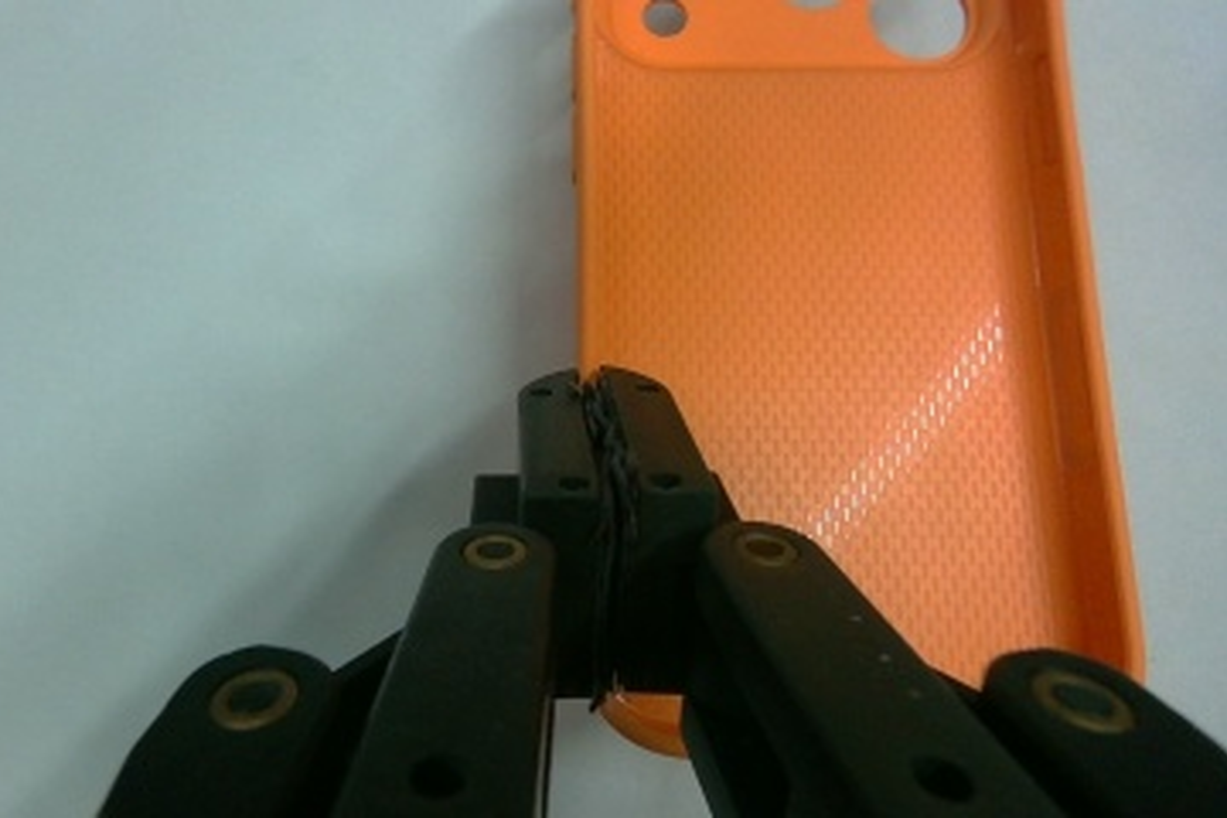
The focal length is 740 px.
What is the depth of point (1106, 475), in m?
0.091
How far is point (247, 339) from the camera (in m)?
0.146
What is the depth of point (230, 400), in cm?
14.2
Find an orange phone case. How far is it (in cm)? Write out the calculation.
Location: (836, 274)
Edge pixels: (584, 344), (1098, 334)
Apparent size = √((1098 - 584)² + (344 - 334)²) = 514 px
True size ≈ 6.5 cm
Distance = focal length × true size / apparent size = 740 × 6.5 / 514 = 9.4 cm
